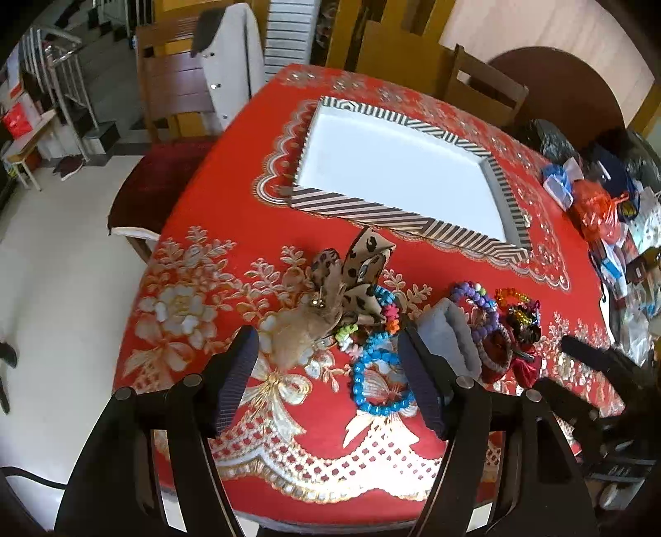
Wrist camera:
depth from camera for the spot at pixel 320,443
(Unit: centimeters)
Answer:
It's 17cm away.
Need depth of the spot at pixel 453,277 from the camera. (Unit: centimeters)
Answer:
Roughly 27cm from the viewpoint.
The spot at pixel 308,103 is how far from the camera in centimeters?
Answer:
Depth: 39cm.
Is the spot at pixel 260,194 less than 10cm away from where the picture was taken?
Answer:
no
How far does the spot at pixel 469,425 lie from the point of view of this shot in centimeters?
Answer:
Close to 5cm.
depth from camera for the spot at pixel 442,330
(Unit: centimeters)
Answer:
Maybe 19cm.
